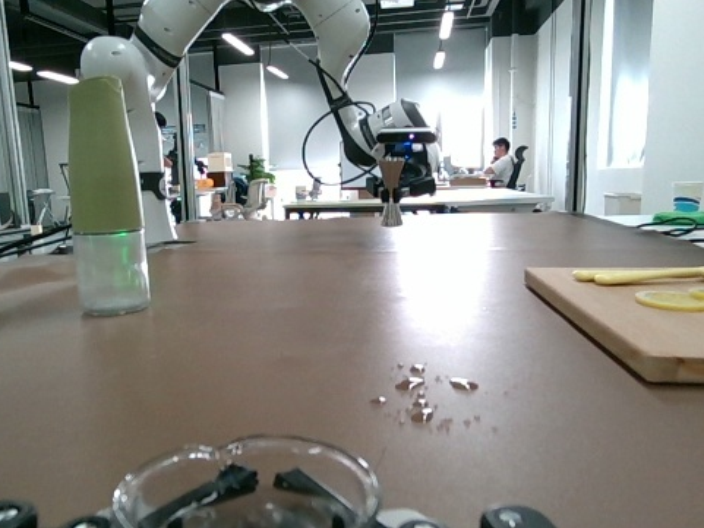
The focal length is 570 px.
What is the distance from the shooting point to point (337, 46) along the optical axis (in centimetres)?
101.2

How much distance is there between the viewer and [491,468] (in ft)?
0.820

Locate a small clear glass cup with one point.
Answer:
(246, 519)

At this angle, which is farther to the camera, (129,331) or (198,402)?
(129,331)

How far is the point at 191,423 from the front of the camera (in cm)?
29.9

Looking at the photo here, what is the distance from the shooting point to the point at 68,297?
0.630 m

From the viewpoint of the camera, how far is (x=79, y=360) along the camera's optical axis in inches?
16.11

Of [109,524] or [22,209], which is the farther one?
[22,209]

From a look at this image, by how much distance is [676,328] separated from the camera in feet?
1.330

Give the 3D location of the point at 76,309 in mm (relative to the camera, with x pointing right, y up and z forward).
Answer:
(-290, -48, 576)

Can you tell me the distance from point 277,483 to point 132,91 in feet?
3.249

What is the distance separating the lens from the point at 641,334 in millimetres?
388

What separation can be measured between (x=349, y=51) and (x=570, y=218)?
76.4cm

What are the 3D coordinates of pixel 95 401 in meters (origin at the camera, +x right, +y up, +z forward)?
(-0.155, -0.084, 0.331)

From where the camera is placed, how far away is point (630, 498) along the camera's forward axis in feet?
0.744

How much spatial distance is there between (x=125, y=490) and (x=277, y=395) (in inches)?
7.38

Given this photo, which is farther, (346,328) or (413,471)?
(346,328)

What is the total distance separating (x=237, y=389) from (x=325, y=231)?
3.263ft
